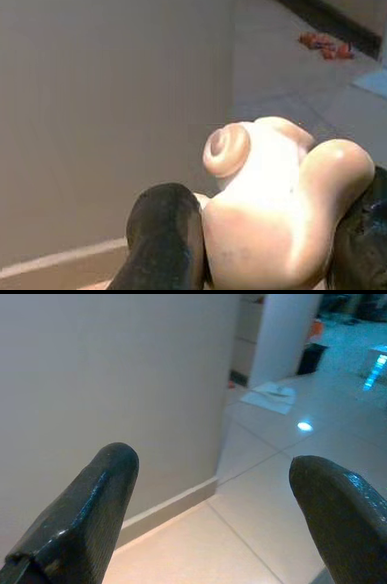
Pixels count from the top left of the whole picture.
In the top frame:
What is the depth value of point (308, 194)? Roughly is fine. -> Its depth is about 8 cm.
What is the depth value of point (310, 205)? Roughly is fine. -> Its depth is about 8 cm.
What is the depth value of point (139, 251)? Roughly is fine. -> Its depth is about 7 cm.
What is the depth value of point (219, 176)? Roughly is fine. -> Its depth is about 10 cm.
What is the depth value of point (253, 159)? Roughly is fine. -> Its depth is about 10 cm.
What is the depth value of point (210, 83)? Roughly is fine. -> Its depth is about 83 cm.
